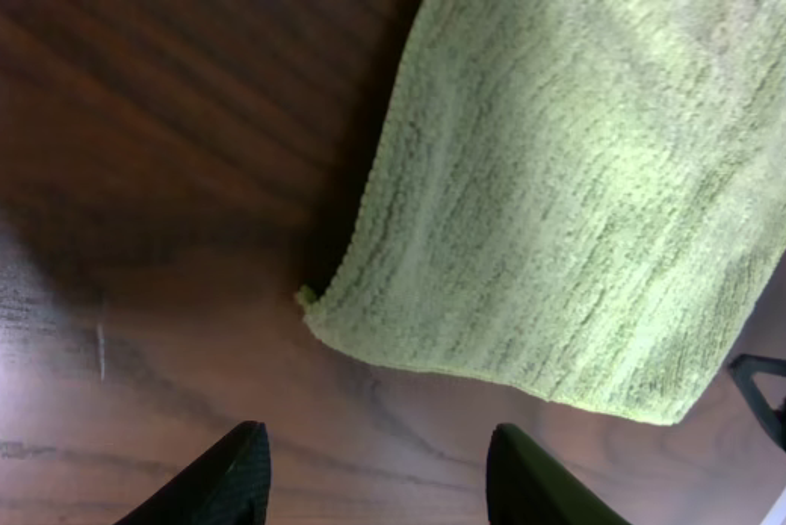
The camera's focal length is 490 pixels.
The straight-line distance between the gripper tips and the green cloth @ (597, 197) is 13.5 centimetres.
